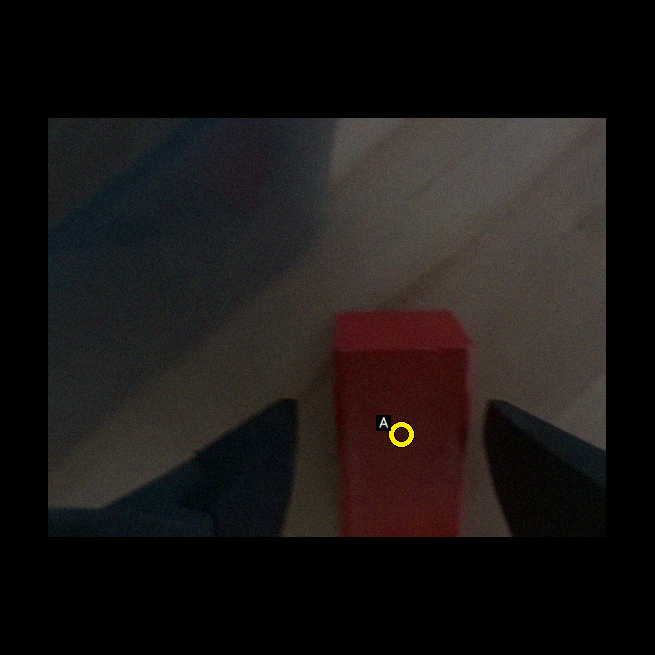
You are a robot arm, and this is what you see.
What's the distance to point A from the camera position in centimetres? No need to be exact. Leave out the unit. 10
